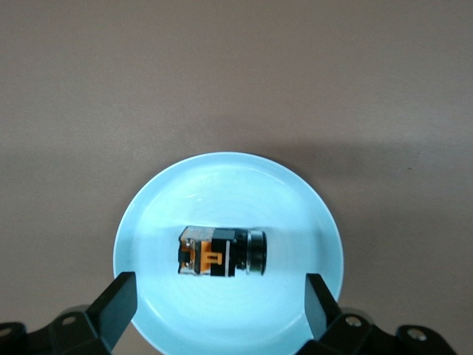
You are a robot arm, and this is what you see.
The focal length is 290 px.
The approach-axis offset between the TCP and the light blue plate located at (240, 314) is 8cm.
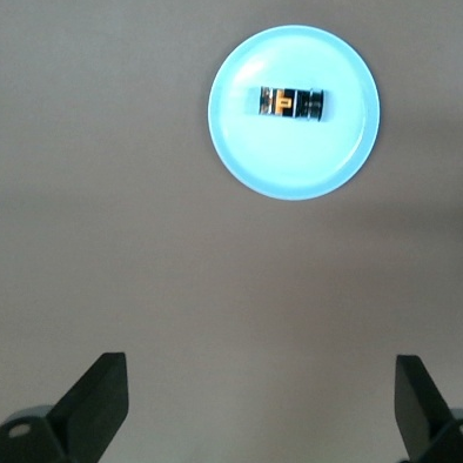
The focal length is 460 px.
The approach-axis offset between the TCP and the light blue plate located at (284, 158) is 37cm.
